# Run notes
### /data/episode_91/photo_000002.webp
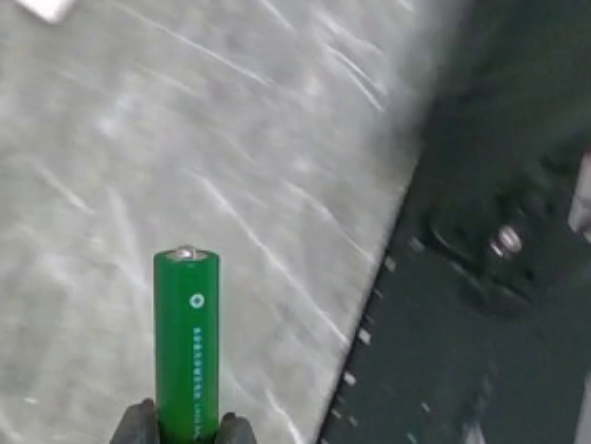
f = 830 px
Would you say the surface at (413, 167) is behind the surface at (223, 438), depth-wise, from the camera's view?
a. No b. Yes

b. Yes

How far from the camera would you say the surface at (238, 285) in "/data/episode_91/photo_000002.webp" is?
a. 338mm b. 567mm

a. 338mm

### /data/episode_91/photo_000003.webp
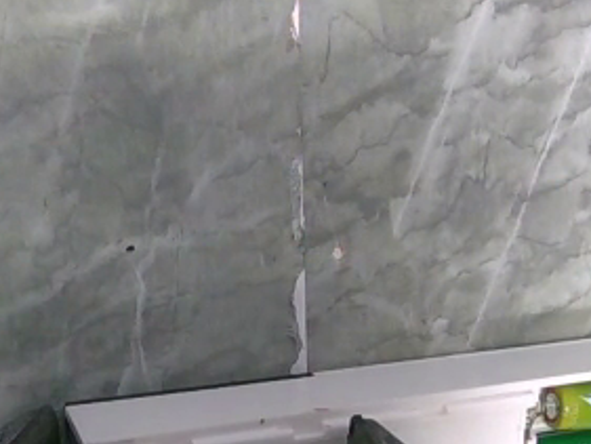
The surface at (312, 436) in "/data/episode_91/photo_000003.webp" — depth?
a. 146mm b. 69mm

a. 146mm

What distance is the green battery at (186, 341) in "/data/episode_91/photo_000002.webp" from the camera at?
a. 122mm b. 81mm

a. 122mm

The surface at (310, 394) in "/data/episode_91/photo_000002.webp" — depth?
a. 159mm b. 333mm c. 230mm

b. 333mm

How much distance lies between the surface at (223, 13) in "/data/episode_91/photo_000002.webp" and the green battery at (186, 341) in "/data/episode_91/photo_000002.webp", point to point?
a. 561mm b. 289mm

b. 289mm

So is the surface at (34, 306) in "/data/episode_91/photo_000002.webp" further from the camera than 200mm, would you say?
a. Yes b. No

a. Yes

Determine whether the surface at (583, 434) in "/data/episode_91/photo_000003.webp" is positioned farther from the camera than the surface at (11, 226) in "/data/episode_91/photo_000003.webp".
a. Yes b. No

a. Yes

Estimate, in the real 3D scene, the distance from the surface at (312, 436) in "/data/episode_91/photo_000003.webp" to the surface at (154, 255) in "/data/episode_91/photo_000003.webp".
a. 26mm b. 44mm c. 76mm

b. 44mm

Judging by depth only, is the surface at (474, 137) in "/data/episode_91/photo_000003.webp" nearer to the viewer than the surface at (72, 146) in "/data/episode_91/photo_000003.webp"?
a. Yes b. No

b. No

